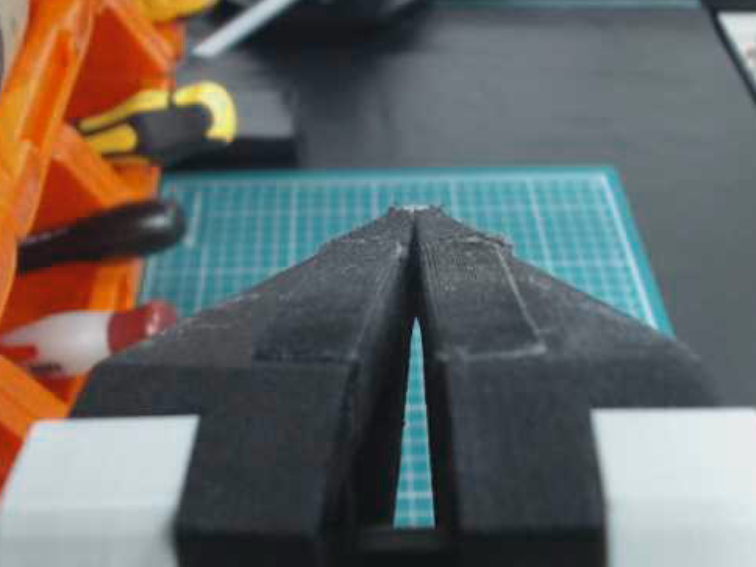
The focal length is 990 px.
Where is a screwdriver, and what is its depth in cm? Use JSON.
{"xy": [136, 230], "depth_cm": 31.1}
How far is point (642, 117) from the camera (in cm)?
65.2
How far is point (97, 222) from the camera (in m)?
0.314
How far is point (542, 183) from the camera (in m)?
0.590
